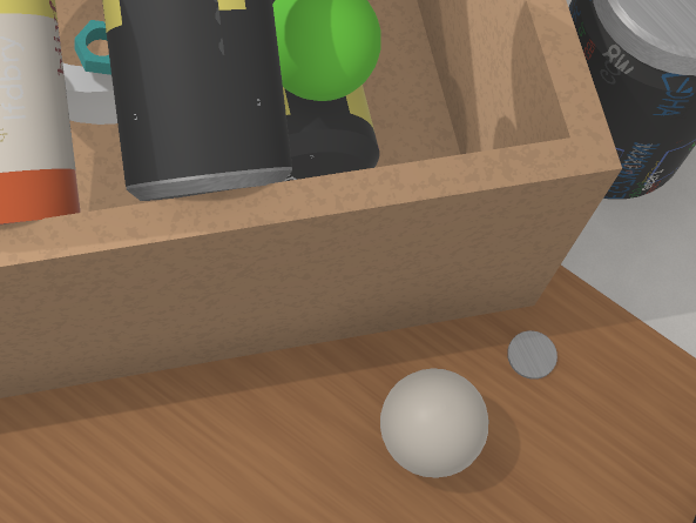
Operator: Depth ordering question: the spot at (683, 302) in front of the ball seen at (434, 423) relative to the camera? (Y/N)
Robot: N
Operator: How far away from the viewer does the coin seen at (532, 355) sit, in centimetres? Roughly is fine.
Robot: 51
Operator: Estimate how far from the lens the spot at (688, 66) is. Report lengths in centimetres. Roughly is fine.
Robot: 45
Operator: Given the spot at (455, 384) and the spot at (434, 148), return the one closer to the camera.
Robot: spot at (455, 384)
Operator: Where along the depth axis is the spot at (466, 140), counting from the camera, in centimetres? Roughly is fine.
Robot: 53
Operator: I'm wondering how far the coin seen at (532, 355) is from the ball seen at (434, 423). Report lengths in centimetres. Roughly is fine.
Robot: 7
